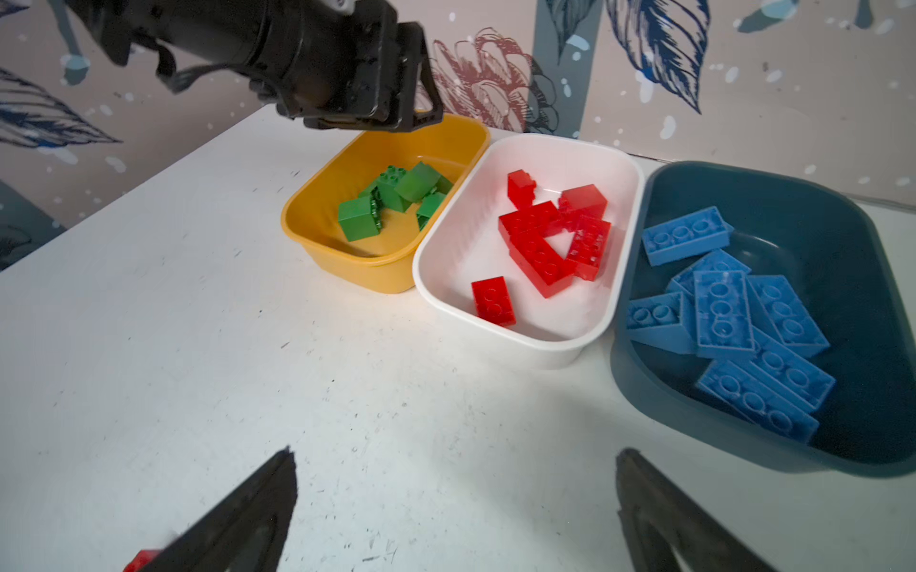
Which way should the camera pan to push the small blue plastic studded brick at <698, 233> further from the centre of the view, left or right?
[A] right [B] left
B
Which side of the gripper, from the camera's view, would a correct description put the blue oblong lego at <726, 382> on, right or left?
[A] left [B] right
B
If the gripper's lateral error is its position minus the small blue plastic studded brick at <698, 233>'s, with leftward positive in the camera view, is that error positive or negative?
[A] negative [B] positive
B
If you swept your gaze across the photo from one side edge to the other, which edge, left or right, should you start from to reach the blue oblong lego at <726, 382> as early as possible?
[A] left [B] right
B
